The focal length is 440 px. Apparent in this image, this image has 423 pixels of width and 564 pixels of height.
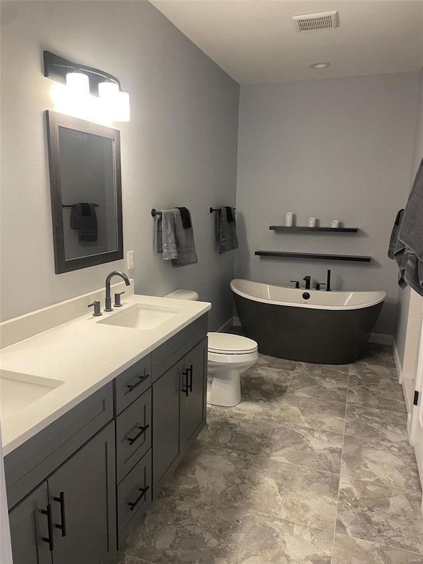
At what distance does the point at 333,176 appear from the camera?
4547 millimetres

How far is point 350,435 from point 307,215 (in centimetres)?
252

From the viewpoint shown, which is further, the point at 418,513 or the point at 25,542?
the point at 418,513

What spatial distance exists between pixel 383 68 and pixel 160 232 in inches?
106

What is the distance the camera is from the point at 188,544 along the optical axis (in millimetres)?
1942

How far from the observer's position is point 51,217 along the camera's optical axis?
2.07 m

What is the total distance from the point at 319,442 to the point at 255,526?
86 centimetres

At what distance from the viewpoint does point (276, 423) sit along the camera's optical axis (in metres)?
2.97

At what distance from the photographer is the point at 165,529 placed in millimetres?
2025

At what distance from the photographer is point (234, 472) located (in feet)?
8.02

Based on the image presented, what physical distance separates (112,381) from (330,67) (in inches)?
143

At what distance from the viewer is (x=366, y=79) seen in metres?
4.26

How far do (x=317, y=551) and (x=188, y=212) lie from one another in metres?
2.23

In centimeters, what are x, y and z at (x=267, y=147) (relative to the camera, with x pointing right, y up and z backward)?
(60, 143, -472)

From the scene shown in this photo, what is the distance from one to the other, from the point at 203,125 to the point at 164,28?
0.95 m

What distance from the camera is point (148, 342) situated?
1.92m

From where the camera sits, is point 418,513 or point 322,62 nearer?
point 418,513

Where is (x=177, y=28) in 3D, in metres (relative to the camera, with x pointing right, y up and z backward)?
(-0.24, 1.78, -3.11)

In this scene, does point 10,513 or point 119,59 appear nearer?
point 10,513

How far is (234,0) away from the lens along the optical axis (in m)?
2.69

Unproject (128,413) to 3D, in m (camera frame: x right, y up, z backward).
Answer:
(-0.34, -0.53, -1.79)

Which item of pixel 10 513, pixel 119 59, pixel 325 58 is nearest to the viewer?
pixel 10 513

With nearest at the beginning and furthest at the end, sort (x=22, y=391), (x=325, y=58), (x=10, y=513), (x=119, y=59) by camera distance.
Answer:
(x=10, y=513), (x=22, y=391), (x=119, y=59), (x=325, y=58)
